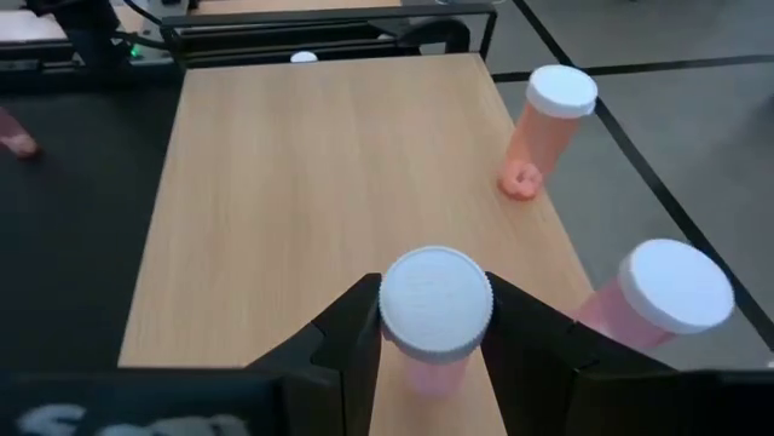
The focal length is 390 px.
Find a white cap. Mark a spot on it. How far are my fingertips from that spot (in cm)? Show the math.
Where the fingertips would meet: pixel (426, 287), depth ≈ 10.9 cm
White cap: pixel (437, 288), depth ≈ 9.5 cm
Ahead = object depth - fingertip depth = 9.5 - 10.9 = -1.4 cm
Right of the fingertips ≈ 0.1 cm
Down from the fingertips ≈ -0.2 cm
Total distance = √(ahead² + right² + down²) = √((-1.4)² + 0.1² + (-0.2)²) = 1.4 cm
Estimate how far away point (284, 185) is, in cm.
19.9
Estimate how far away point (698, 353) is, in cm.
117.4
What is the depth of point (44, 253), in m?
0.336
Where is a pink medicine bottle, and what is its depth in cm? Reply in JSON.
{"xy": [560, 89], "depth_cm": 15.6}
